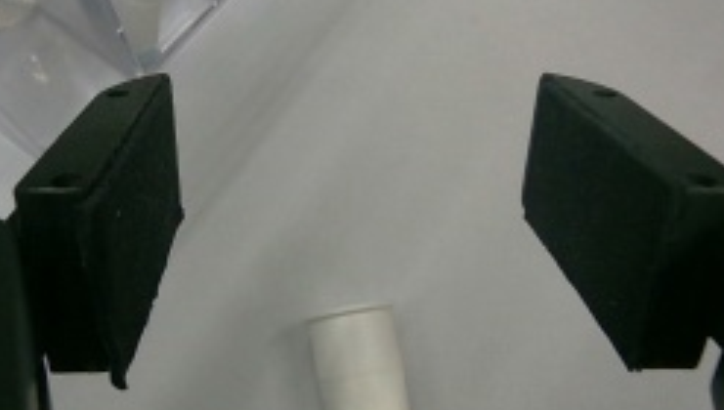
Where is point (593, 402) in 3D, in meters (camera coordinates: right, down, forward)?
(0.068, 0.058, 0.199)

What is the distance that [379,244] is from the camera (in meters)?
0.206

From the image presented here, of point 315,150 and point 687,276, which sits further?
point 315,150

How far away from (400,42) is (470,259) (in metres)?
0.082

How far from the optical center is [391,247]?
0.206 meters

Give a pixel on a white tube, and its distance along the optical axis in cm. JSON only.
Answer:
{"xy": [364, 399], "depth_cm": 17.1}

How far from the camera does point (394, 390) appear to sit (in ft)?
0.572

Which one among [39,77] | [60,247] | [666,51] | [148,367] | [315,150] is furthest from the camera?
[666,51]

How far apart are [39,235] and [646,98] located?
8.51 inches

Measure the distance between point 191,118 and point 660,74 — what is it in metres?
0.169

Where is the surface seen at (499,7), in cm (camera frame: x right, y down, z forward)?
(5.2, -7.5, 23.8)

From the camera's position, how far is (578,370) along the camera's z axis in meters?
0.201

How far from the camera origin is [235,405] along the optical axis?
0.615ft

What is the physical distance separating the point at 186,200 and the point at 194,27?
2.61 inches

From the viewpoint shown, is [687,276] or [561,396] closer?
[687,276]

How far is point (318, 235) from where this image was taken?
205 millimetres

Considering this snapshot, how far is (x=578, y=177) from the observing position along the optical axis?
3.71 inches

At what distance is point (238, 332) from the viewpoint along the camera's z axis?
19.3 centimetres
